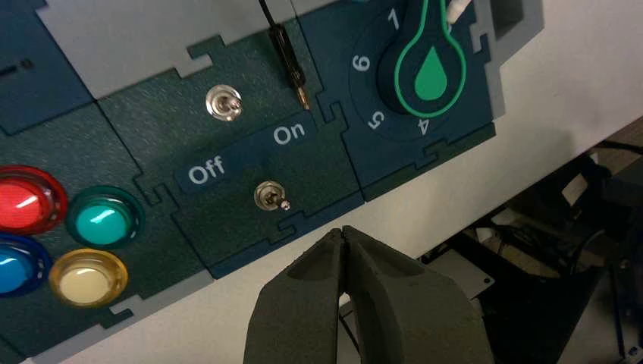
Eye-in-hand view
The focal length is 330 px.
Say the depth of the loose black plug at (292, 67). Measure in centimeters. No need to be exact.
15 cm
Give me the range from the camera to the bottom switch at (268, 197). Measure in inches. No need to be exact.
7 in
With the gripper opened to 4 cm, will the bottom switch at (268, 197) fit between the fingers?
yep
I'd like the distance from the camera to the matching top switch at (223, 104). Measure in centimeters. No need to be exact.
16 cm
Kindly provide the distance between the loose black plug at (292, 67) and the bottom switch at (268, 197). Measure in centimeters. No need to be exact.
7 cm
